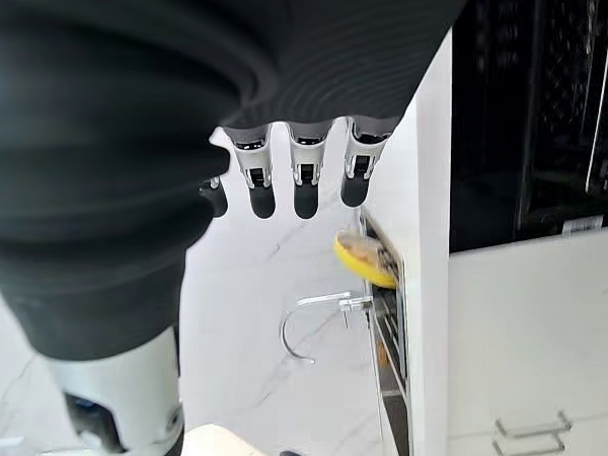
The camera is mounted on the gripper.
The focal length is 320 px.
- the point at x=221, y=250–the point at x=295, y=244 distance (centimetres): 25
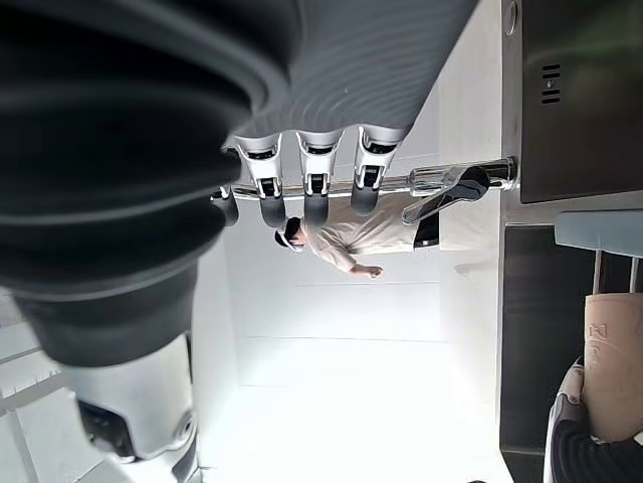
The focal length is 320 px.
- the point at x=585, y=180–the point at x=464, y=19 distance (centimetres): 44
